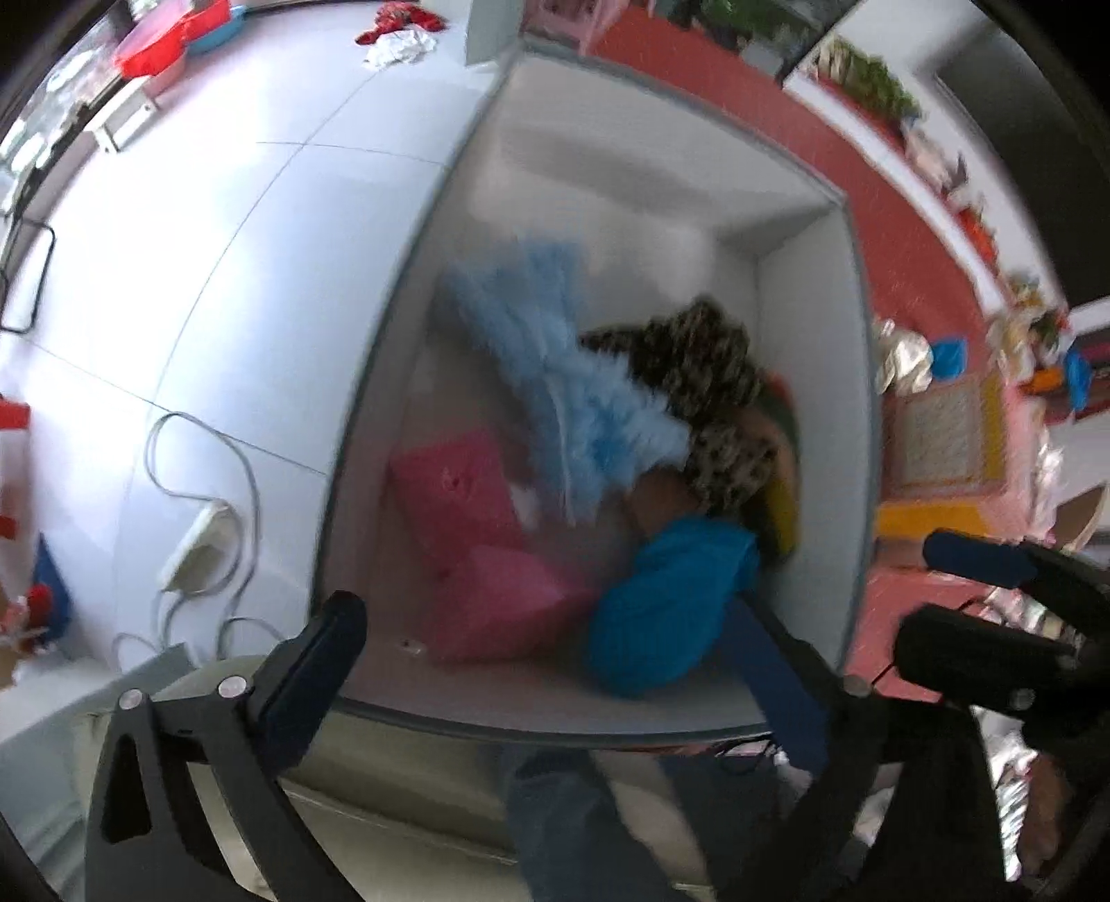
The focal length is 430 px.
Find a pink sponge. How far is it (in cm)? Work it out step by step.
Position in the image: (452, 490)
Opposite edges: (408, 518), (508, 487)
Size in the image = √((508 − 408)² + (518 − 487)²) = 105 px
Physical size ≈ 4.5 cm
Distance = focal length × physical size / size in the image = 430 × 4.5 / 105 = 18.4 cm
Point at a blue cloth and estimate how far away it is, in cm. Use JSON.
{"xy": [653, 624], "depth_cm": 15.4}
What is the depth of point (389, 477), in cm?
17.6
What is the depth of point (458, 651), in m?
0.144
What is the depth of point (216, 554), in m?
0.616
